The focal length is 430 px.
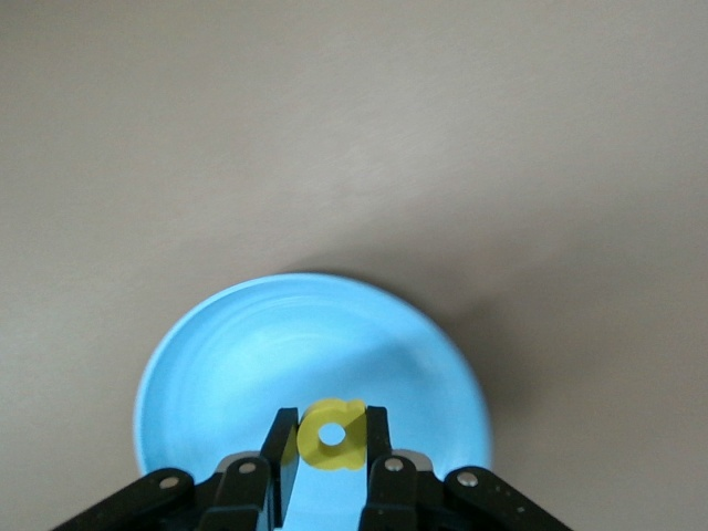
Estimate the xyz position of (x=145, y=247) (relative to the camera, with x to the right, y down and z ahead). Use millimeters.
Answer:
(-125, -14, 251)

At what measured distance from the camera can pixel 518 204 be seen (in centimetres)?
23.2

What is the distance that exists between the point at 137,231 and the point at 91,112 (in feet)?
0.24

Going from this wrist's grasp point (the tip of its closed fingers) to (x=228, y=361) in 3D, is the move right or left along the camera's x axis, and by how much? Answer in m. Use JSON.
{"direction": "left", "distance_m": 0.065}

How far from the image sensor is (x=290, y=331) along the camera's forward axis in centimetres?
24.4

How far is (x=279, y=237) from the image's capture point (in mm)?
244

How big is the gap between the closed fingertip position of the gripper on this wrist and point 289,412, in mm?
20

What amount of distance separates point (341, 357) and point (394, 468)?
13.0 cm

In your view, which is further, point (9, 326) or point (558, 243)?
point (9, 326)

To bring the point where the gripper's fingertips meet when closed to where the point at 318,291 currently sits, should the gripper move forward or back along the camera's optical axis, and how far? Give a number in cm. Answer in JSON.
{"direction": "forward", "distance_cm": 6.7}

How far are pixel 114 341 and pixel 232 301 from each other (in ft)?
0.29

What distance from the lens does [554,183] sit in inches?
9.02

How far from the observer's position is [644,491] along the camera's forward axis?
9.77 inches

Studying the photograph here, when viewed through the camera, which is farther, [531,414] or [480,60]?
[531,414]

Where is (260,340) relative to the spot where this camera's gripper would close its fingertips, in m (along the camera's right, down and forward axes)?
(-0.045, -0.022, 0.083)

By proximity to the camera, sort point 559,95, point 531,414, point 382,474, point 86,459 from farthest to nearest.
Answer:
1. point 86,459
2. point 531,414
3. point 559,95
4. point 382,474

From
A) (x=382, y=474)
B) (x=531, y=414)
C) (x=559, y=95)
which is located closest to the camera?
(x=382, y=474)

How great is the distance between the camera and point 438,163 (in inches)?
9.14

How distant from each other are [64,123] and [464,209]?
0.23 metres

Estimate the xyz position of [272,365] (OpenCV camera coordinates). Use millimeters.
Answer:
(-49, 55, 249)

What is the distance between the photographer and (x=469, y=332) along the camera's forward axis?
9.57 inches

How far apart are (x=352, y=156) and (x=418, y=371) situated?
12.4 centimetres

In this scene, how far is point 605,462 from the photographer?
0.25 meters

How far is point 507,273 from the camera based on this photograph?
23.7 cm

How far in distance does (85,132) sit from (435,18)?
20.5 centimetres

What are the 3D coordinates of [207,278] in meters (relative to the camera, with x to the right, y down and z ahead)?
(-0.088, 0.005, 0.251)

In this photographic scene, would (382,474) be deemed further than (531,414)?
No
